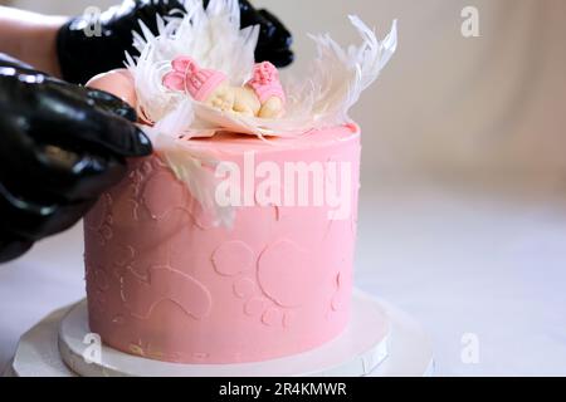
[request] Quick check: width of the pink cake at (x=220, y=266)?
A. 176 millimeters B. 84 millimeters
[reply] A
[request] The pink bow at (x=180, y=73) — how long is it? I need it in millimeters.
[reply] 25 millimeters
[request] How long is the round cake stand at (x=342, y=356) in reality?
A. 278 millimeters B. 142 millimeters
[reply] A
